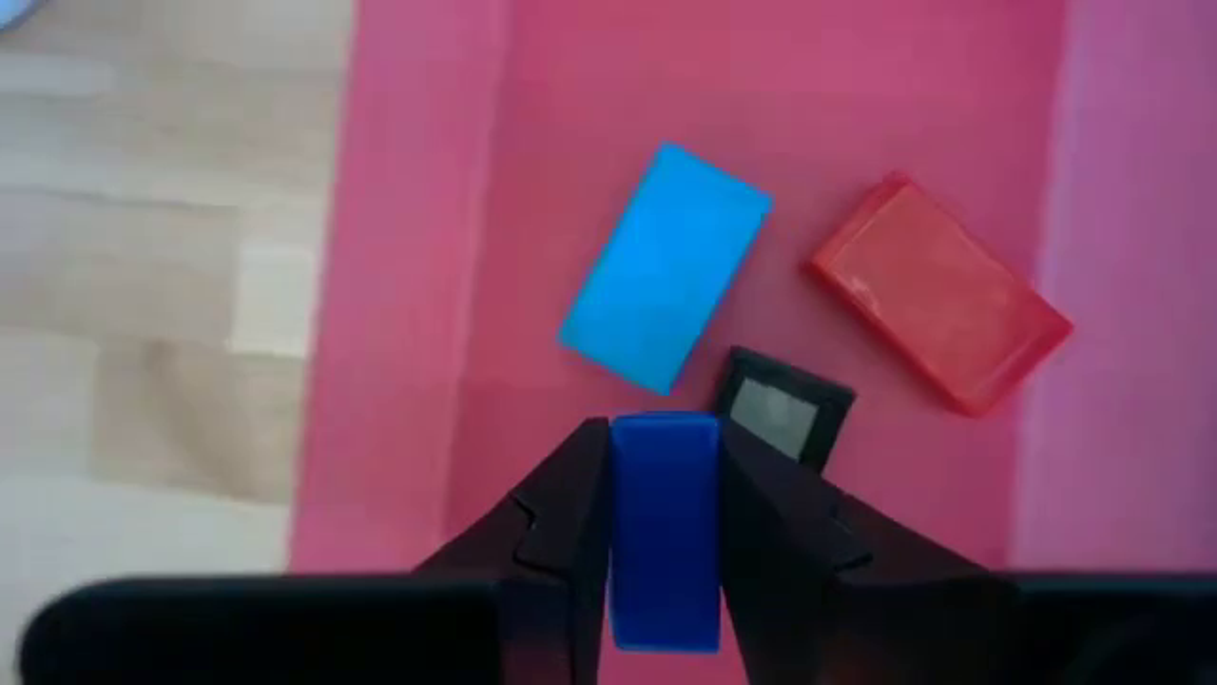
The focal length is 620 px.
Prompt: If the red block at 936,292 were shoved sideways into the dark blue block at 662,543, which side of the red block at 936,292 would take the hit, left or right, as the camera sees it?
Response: left

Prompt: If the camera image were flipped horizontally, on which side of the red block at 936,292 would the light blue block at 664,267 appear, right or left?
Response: right

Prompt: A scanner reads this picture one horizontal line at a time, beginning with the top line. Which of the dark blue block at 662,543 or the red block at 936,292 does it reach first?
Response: the red block

